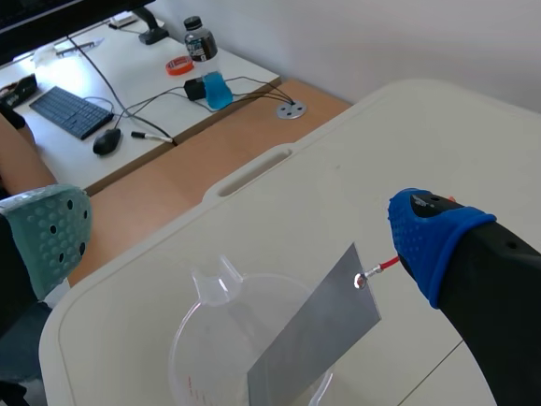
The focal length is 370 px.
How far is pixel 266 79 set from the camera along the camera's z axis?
39.06 inches

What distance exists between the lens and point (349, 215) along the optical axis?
358 mm

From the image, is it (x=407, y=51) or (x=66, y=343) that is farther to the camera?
(x=407, y=51)

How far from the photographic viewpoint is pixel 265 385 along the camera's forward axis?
23.8cm

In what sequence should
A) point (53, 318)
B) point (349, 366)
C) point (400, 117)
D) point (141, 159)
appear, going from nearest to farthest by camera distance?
point (349, 366), point (53, 318), point (400, 117), point (141, 159)

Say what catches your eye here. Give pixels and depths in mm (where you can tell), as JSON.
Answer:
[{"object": "thin orange handle", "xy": [390, 262]}, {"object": "plate", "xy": [316, 345], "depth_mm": 189}]

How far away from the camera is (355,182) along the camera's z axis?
15.16 inches

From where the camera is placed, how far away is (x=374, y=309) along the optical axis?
154mm

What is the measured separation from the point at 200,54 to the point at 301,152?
539mm

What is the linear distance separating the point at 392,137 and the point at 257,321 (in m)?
0.258

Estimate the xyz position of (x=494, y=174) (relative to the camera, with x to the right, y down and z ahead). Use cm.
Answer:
(21.9, -2.8, 35.2)

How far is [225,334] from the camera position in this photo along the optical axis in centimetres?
30.3

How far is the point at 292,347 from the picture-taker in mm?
213

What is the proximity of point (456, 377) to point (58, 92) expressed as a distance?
136.0cm

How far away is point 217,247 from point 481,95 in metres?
0.363

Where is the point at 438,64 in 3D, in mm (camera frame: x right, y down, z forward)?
(287, -237, 610)

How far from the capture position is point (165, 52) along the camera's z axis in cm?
128.1

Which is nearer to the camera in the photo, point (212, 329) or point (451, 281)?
point (451, 281)
